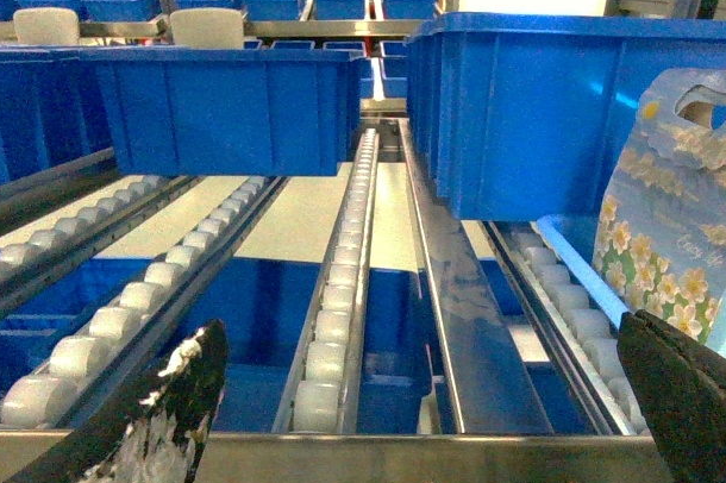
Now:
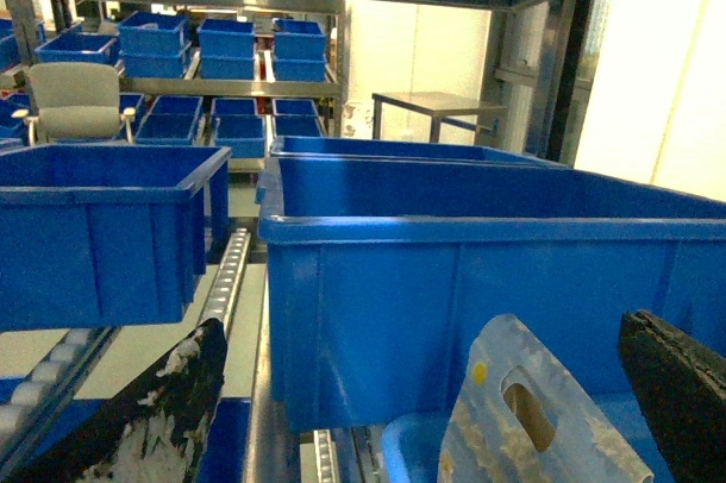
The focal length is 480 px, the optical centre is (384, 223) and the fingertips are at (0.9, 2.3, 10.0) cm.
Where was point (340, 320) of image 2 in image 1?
[507, 115]
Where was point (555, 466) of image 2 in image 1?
out of view
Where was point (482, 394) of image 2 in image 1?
[654, 123]
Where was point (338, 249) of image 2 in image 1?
[510, 42]
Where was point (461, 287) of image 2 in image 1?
[617, 92]
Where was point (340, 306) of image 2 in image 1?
[509, 100]
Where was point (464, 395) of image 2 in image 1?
[633, 137]
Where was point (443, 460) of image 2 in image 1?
[605, 206]
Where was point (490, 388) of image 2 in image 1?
[663, 114]
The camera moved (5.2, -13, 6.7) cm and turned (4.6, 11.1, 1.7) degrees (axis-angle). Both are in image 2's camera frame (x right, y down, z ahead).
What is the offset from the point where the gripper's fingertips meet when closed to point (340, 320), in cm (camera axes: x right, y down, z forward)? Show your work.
Same point in image 1: (507, 115)
Lens distortion: small
Without the rotation = (507, 115) rotated by (-4.6, -11.1, -1.7) degrees = (408, 155)
Parallax in y = 155 - 320 = -165 px
Pixels from centre = 155 - 223 = -68 px
Depth = (focal length * move down - pixels from centre * move ahead) / parallax = (480 * (-13) - (-68) * 6.7) / (-165) = (-6240 - (-455.6)) / (-165) = -5784.4 / (-165) = 35.1 cm
Right of the camera = (x - centre x) * depth / focal length = (340 - 384) * 35.1 / 480 = -3.2 cm
Down from the camera = (y - centre y) * depth / focal length = (320 - 223) * 35.1 / 480 = 7.1 cm
From the fingertips = (right, down, depth) - fingertips = (-3.2, 7.1, 35.1) - (0.9, 2.3, 10.0) = (-4.1, 4.8, 25.1) cm
Between the fingers? no
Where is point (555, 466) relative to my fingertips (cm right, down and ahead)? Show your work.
Same point in image 1: out of view, so can't triangulate
Estimated depth ~ 19.0 cm
Right of the camera ~ 6.8 cm
Down from the camera ~ 9.8 cm
From the fingertips = (right, down, depth) - fingertips = (6.8, 9.8, 19.0) - (0.9, 2.3, 10.0) = (5.9, 7.5, 9.0) cm
Between the fingers? no
